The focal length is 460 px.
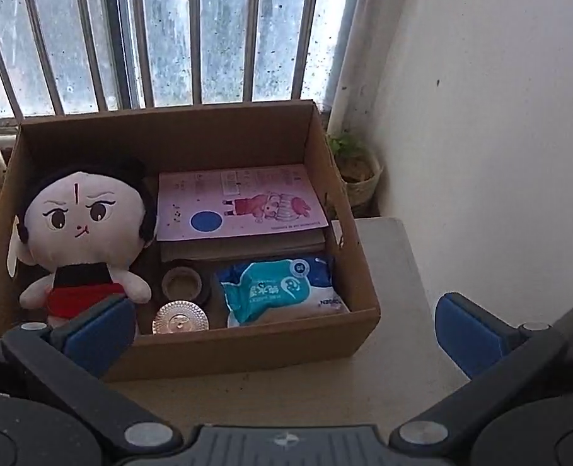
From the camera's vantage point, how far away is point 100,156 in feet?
1.769

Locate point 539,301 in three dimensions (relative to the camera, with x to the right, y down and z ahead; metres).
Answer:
(0.338, 0.098, 0.560)

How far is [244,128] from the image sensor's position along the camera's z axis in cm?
54.9

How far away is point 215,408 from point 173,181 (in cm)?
28.7

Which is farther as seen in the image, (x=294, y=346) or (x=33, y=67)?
(x=33, y=67)

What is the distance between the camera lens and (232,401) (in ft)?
1.458

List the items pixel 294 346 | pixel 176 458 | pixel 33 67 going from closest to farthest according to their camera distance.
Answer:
pixel 176 458, pixel 294 346, pixel 33 67

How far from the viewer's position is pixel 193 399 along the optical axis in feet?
1.456

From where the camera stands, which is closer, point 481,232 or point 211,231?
point 211,231

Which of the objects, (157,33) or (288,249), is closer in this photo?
(288,249)

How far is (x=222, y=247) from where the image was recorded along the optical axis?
52.3 centimetres

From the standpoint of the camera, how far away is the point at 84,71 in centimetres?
101.1

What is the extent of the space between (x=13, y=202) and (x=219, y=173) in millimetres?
260

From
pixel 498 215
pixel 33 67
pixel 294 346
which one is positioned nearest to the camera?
pixel 294 346

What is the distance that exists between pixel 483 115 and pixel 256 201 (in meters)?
0.385

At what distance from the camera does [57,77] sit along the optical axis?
100.4cm

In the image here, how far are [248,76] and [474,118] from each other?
0.615 m

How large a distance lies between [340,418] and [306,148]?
0.328 m

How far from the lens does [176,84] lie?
1123 millimetres

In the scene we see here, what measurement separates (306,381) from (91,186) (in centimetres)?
29.7

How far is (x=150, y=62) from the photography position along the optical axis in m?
1.050

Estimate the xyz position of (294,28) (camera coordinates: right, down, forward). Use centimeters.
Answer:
(1.9, -48.0, 103.7)

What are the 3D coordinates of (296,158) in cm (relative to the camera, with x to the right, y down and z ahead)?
(1.3, -9.6, 60.4)
